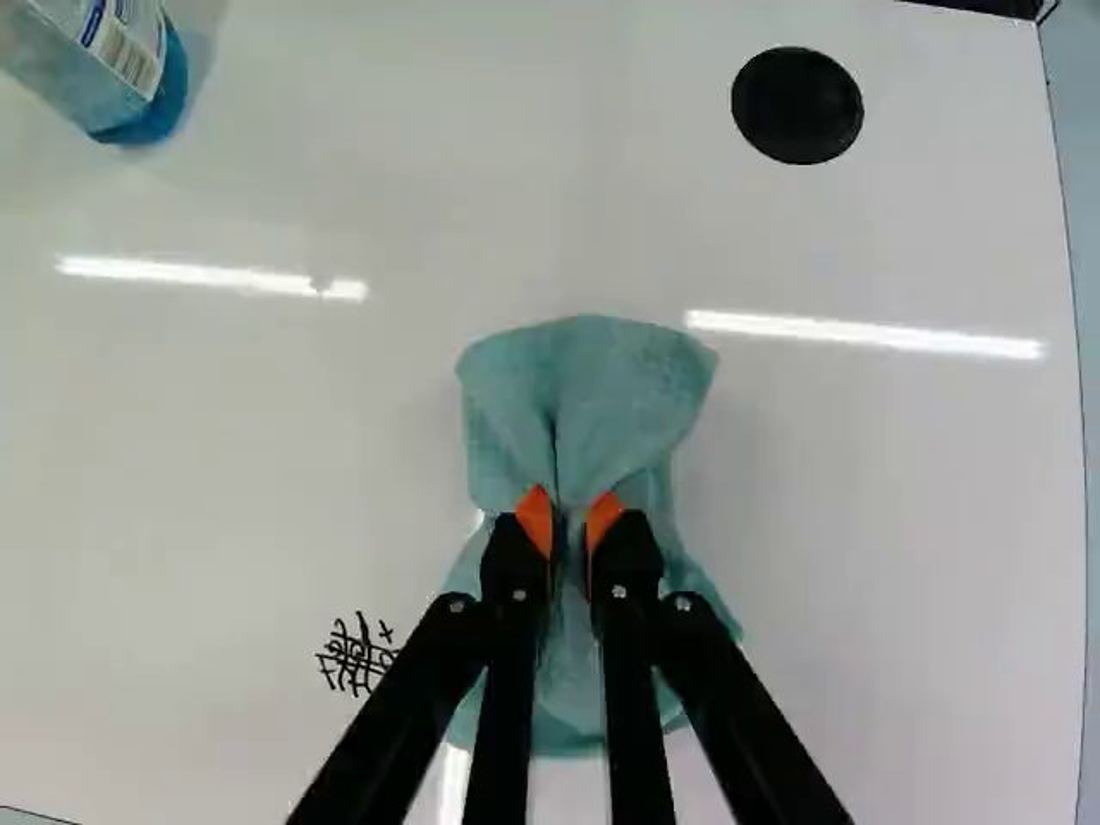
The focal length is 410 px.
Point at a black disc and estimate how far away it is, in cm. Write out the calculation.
Location: (796, 103)
Edge pixels: (751, 59), (843, 152)
Apparent span = √((843 − 751)² + (152 − 59)²) = 131 px
True span ≈ 9.0 cm
Distance = focal length × true span / apparent span = 410 × 9.0 / 131 = 28.2 cm
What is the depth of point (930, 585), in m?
0.239
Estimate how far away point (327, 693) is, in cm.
23.9
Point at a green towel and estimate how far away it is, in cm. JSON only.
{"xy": [578, 404], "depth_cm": 17.5}
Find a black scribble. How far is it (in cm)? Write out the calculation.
Location: (353, 662)
Edge pixels: (337, 690), (370, 630)
Apparent span = √((370 − 337)² + (690 − 630)²) = 68 px
True span ≈ 4.0 cm
Distance = focal length × true span / apparent span = 410 × 4.0 / 68 = 24.1 cm
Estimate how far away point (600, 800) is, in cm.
22.9
